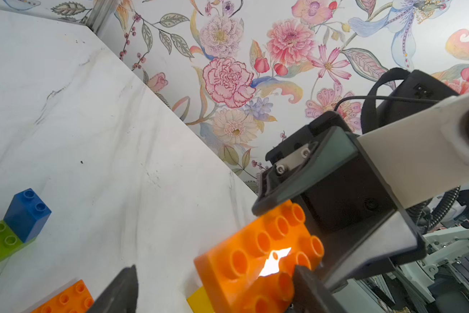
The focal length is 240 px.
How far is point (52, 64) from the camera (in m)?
0.473
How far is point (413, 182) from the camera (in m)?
0.142
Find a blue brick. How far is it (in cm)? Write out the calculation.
Pixel: (27, 214)
Edge pixels: (10, 228), (42, 201)
Span in pixels = √((42 − 10)² + (228 − 201)²) = 42 px
True span ≈ 4.3 cm
Distance = focal length × true span / span in pixels = 240 × 4.3 / 42 = 24.6 cm
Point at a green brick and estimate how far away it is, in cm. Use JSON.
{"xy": [10, 244], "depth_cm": 22.8}
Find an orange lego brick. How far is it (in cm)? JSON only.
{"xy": [246, 268], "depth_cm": 8.6}
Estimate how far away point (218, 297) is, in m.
0.082
